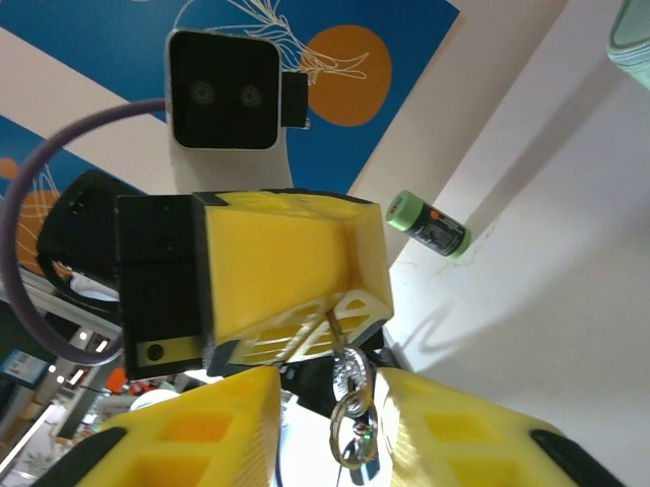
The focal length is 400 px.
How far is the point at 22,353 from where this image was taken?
74.0 cm

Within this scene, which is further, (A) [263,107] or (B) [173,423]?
(A) [263,107]

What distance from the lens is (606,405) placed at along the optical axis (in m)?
0.277

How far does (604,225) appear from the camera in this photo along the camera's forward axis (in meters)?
0.354

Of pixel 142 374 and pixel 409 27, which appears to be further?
pixel 409 27

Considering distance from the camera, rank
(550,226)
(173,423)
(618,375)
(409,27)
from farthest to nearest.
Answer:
(409,27) → (550,226) → (618,375) → (173,423)

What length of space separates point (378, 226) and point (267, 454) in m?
0.055

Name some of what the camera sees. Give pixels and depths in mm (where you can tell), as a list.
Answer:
- metal ring [355,421]
- thin pale-gold key [335,328]: 99 mm

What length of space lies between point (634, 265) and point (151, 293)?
34.9 centimetres

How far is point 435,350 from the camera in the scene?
0.482m

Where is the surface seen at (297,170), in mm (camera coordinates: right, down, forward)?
(-46, -129, 708)

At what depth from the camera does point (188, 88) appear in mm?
147

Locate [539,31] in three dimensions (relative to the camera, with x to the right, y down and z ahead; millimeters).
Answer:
(372, -364, 678)

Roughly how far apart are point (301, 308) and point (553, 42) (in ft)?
2.330

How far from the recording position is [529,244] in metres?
0.428

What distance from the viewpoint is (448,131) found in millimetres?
710

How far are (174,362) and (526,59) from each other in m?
0.771

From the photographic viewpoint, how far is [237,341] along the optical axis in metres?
0.093
